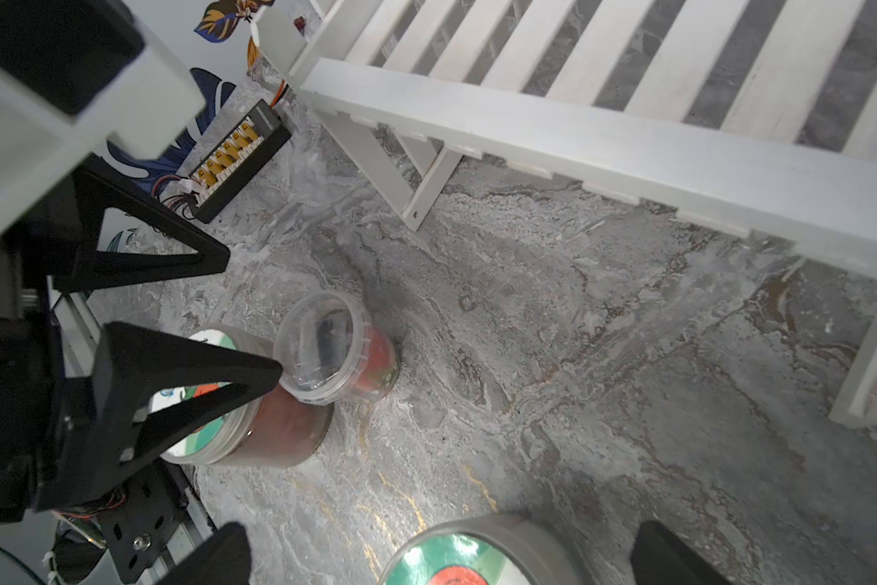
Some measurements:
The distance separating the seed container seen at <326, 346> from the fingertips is 17.9 cm.
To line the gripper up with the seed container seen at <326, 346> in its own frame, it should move 7.8 cm to the left and 4.0 cm down.
